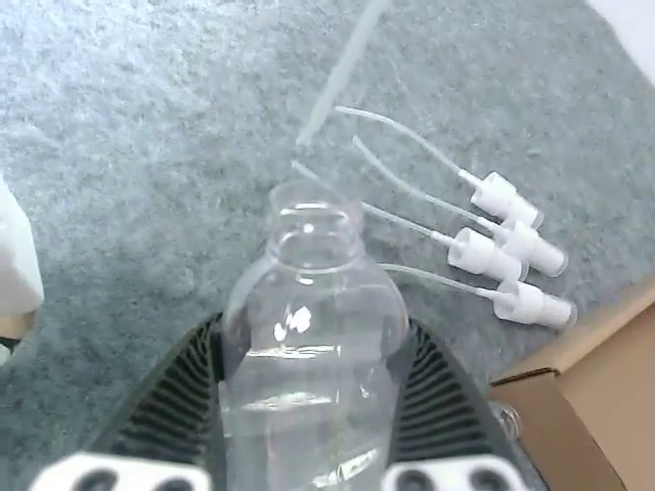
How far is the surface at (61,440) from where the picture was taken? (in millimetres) 182 mm
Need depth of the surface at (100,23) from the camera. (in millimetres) 265 mm
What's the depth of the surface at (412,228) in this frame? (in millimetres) 264 mm
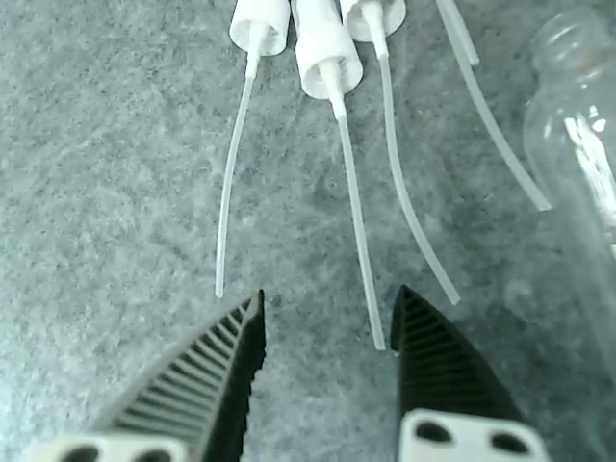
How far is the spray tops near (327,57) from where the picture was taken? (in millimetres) 161 mm
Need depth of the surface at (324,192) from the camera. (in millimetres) 167 mm
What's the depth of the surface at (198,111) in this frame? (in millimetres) 190 mm
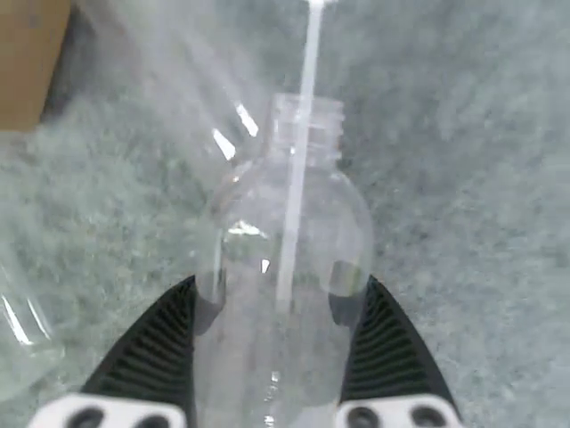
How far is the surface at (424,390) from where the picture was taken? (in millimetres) 83 mm
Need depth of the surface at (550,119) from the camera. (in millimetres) 185 mm
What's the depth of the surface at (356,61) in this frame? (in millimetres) 171 mm
